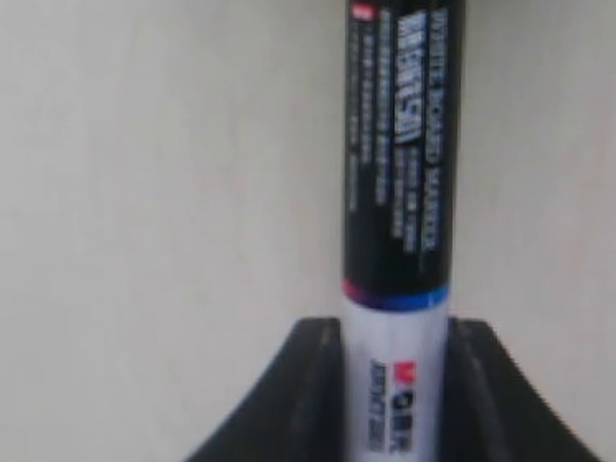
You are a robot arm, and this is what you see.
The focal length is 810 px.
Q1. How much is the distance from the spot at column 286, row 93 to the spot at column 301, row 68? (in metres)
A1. 0.005

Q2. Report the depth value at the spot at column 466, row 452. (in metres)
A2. 0.091

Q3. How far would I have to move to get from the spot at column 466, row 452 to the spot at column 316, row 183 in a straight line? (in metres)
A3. 0.063

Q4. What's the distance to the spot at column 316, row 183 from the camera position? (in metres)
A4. 0.142

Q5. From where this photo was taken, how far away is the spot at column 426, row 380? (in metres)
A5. 0.104

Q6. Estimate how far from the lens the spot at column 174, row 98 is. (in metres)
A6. 0.141

